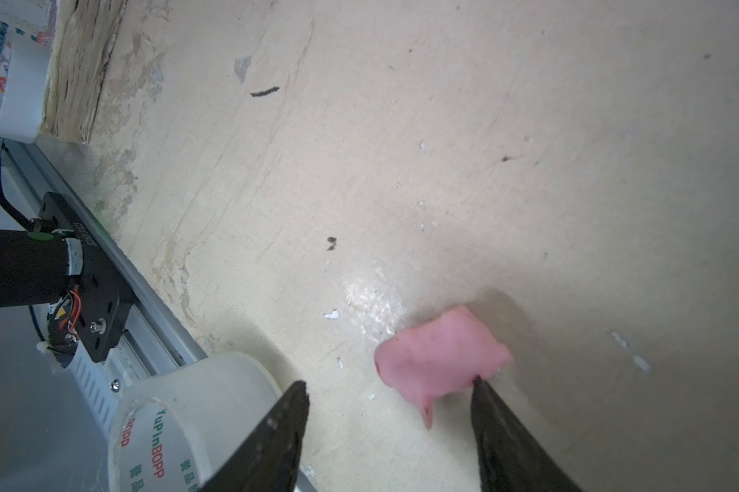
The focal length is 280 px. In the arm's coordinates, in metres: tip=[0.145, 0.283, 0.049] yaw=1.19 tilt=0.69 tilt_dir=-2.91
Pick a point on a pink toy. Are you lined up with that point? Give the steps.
Pink toy: at (431, 363)
Spot straight below the gripper: (399, 388)
Offset right in the image ≈ 0.012 m
Offset up in the image ≈ 0.009 m
Image right, in the arm's axes = (cos(yaw), sin(yaw)) = (cos(1.19), sin(1.19)) = (0.372, 0.928)
Image up, in the arm's axes = (-sin(yaw), cos(yaw)) = (-0.928, 0.372)
Move = offset right × image right + offset up × image up = 0.012 × (0.372, 0.928) + 0.009 × (-0.928, 0.372) = (-0.004, 0.014) m
New position = tip + move = (0.145, 0.283) + (-0.004, 0.014) = (0.141, 0.297) m
Length of the move = √((-0.004)² + 0.014²) = 0.015 m
Lined up (within 0.02 m)? 0.015 < 0.02, so yes
